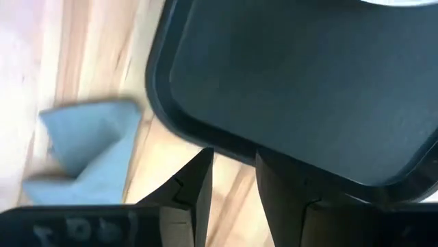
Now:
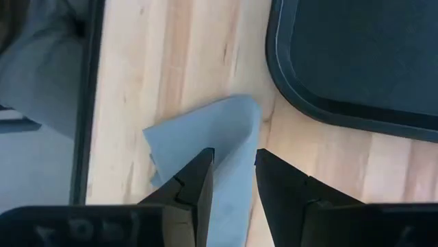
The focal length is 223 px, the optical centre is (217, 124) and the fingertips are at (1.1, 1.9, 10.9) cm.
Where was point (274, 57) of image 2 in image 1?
[151, 80]
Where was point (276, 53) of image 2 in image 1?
[154, 77]
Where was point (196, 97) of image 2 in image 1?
[91, 91]
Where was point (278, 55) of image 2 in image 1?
[156, 79]
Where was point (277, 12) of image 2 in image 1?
[159, 45]
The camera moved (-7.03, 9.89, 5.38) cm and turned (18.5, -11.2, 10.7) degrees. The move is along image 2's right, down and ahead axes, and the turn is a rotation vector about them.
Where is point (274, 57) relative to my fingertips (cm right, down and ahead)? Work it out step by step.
Same point in image 1: (151, 80)
Lens distortion: small
Without the rotation = (151, 80) rotated by (-18.5, 11.2, -10.7) degrees = (197, 161)
Disparity in y = 161 - 57 = 104 px
Pixels from centre = 161 - 124 = 37 px
Depth = (focal length · move down - pixels from centre · move ahead) / disparity = (223 · 9.89 - 37 · 5.38) / 104 = (2205.47 - 199.06) / 104 = 2006.41 / 104 = 19.3 cm
Right of the camera = (x - centre x) · depth / focal length = (274 - 217) · 19.3 / 223 = 4.9 cm
Down from the camera = (y - centre y) · depth / focal length = (57 - 124) · 19.3 / 223 = -5.8 cm
Offset = (right, down, depth) - fingertips = (4.9, -5.8, 19.3) - (1.1, 1.9, 10.9) = (3.8, -7.7, 8.4) cm
If I closed now, would that point be between the fingertips? no
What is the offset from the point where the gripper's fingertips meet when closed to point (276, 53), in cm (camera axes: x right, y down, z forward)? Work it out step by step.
Same point in image 1: (154, 77)
Lens distortion: small
Without the rotation = (154, 77) rotated by (-18.5, 11.2, -10.7) degrees = (199, 158)
Disparity in y = 158 - 53 = 105 px
Pixels from centre = 158 - 124 = 34 px
Depth = (focal length · move down - pixels from centre · move ahead) / disparity = (223 · 9.89 - 34 · 5.38) / 105 = (2205.47 - 182.92) / 105 = 2022.55 / 105 = 19.3 cm
Right of the camera = (x - centre x) · depth / focal length = (276 - 217) · 19.3 / 223 = 5.1 cm
Down from the camera = (y - centre y) · depth / focal length = (53 - 124) · 19.3 / 223 = -6.1 cm
Offset = (right, down, depth) - fingertips = (5.1, -6.1, 19.3) - (1.1, 1.9, 10.9) = (4.0, -8.0, 8.4) cm
If I closed now, would that point be between the fingertips? no
